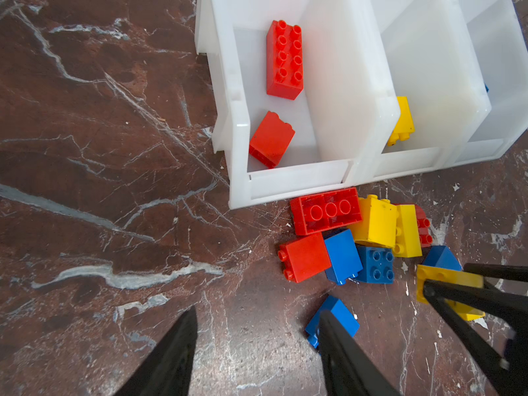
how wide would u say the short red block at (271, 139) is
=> 3.2 centimetres
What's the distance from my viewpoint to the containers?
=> 18.9 centimetres
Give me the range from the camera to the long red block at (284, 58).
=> 21.4 centimetres
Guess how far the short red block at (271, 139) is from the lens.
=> 20.2 centimetres
